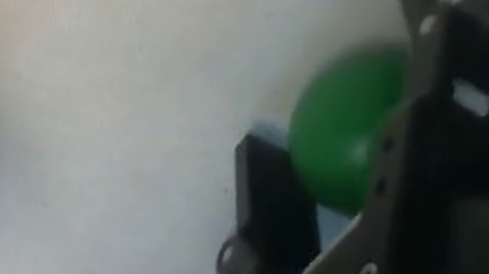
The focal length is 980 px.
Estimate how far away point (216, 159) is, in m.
0.284
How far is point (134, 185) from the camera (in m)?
0.289
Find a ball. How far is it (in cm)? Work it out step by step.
Location: (338, 138)
Edges: (314, 198), (369, 44)
Size in pixels = sqrt((369 - 314)^2 + (198 - 44)^2) = 164 px
Physical size ≈ 4.4 cm
Depth = focal length * physical size / size in pixels = 980 * 4.4 / 164 = 26.3 cm
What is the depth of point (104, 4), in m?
0.247
